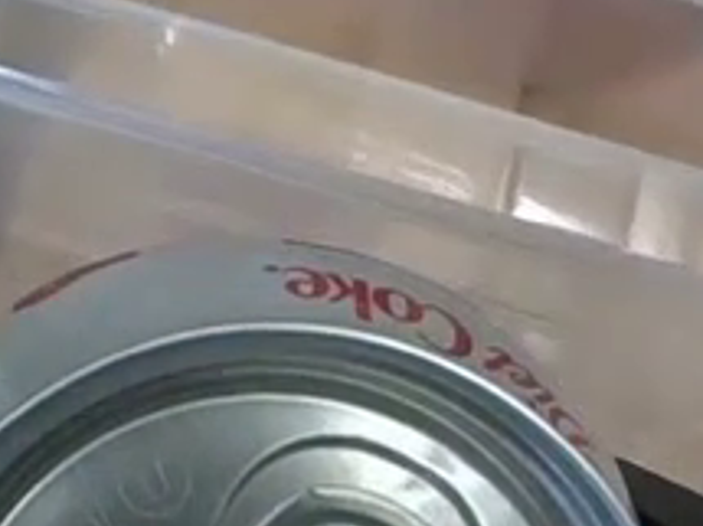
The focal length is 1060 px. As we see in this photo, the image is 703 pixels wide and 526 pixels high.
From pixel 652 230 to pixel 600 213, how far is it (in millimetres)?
13

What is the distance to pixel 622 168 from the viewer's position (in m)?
0.265

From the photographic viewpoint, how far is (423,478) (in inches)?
2.51

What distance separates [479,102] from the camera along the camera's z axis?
258 mm

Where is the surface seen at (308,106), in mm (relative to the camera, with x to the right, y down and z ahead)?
(-11, -36, 250)

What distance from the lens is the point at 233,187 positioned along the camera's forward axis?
24.7 centimetres

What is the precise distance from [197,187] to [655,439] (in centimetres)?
12.2

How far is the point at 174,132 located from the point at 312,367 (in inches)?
7.43

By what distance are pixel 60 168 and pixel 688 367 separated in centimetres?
15.4

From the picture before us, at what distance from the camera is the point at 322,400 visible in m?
0.063

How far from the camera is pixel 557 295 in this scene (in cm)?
26.2

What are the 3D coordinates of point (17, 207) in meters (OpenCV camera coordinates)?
(-0.077, -0.013, 0.236)

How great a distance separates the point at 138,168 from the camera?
242 millimetres

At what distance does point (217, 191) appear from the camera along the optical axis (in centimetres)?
24.6

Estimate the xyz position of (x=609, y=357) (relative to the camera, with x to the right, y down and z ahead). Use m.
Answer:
(0.058, 0.022, 0.264)

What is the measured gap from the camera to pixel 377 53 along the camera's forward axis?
25.4 centimetres
